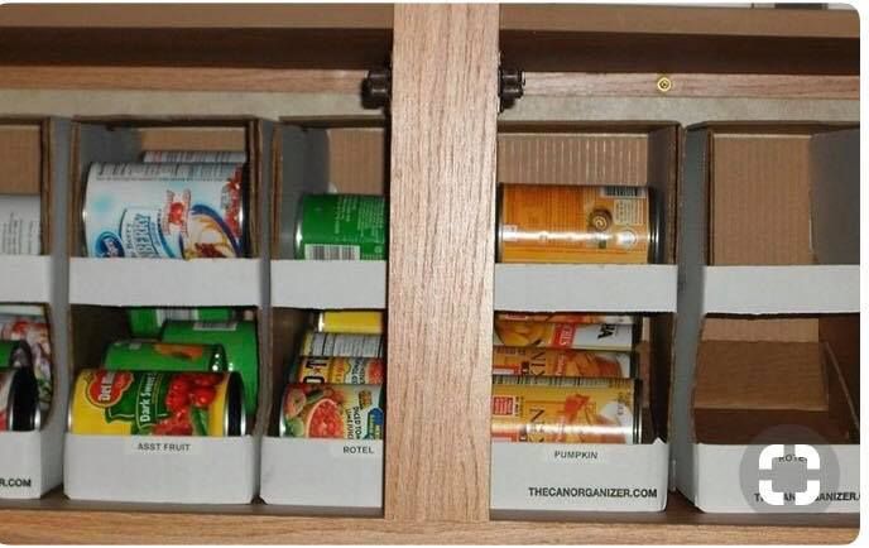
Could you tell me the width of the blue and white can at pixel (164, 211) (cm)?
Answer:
6.3
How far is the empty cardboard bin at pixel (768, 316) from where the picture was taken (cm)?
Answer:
125.3
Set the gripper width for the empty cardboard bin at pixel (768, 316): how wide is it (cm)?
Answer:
13.1
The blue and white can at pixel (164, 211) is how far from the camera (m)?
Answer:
1.078
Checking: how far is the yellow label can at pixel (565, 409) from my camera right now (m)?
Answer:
1.041
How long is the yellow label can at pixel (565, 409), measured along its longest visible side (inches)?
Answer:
3.8
